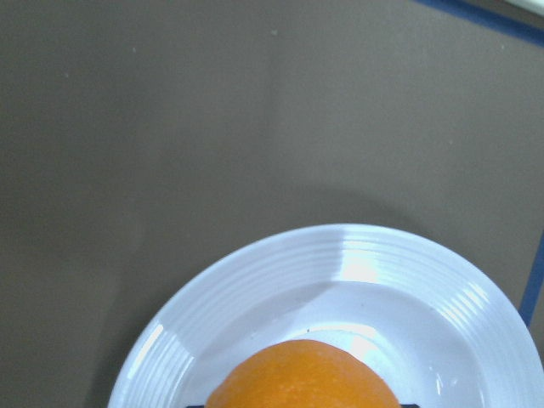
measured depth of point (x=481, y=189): 0.233 meters.
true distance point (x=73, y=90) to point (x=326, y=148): 0.139 meters.
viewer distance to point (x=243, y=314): 0.195 meters.
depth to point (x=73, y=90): 0.206 meters.
